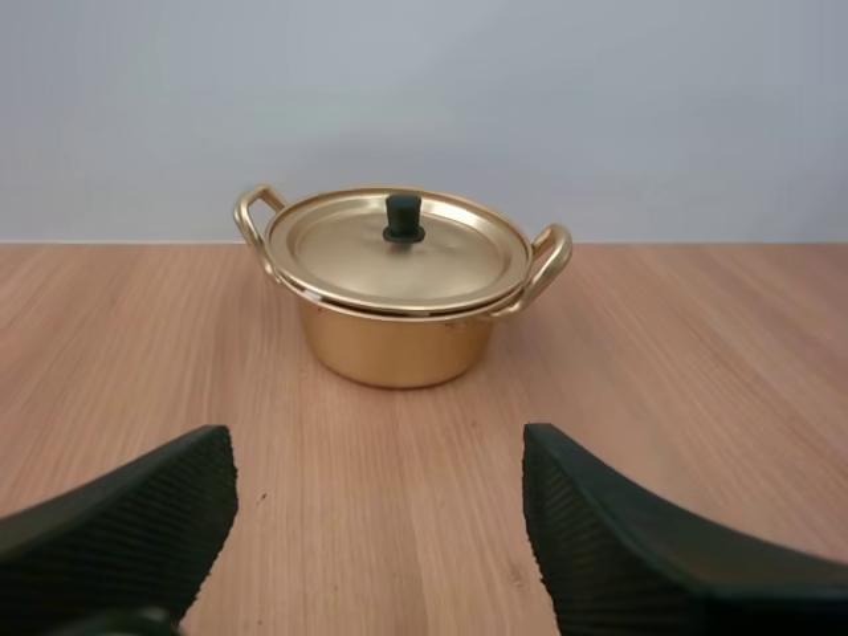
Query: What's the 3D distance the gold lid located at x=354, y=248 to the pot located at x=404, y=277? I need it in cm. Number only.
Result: 4.4
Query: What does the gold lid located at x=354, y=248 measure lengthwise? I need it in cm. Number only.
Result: 16.4
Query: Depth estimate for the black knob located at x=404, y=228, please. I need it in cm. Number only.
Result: 32.3
